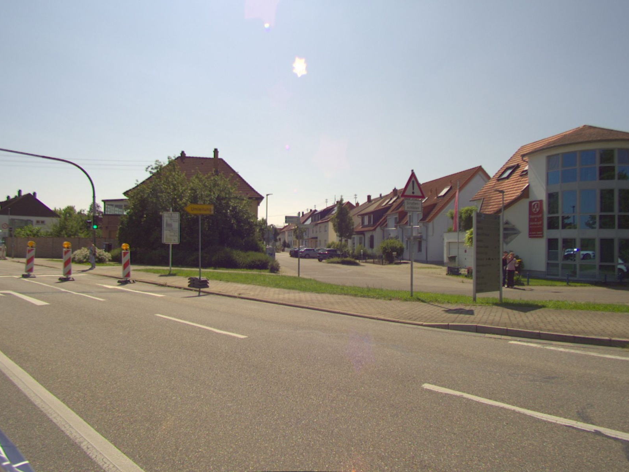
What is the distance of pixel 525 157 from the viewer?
27064mm

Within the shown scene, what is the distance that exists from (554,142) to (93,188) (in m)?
29.4

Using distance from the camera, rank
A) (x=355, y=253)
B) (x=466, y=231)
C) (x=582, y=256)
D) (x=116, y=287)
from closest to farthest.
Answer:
1. (x=116, y=287)
2. (x=582, y=256)
3. (x=466, y=231)
4. (x=355, y=253)

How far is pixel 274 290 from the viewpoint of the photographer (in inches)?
535

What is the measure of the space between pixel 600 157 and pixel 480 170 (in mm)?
17532

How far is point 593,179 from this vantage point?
2371 centimetres

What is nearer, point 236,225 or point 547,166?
point 547,166

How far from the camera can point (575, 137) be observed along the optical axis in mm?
25670

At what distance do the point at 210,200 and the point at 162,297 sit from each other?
2199 cm

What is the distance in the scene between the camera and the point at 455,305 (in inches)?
395

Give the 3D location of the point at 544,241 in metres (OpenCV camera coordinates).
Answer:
(14.73, 0.32, 25.79)

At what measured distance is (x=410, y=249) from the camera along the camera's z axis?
1745 inches

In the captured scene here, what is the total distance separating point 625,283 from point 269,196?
26.4m

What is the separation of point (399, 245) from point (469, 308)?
3299 centimetres

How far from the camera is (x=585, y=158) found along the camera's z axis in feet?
79.1

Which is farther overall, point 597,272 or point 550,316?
point 597,272

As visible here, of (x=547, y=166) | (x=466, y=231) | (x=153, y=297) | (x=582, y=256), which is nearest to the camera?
(x=153, y=297)

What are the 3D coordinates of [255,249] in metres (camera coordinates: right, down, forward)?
(-4.78, 1.04, 31.34)

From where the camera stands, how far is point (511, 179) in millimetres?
30159

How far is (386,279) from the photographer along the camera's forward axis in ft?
80.5

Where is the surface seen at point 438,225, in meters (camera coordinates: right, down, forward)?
(12.54, -1.08, 40.39)

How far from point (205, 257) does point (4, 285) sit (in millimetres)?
14149

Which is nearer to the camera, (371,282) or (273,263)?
(371,282)
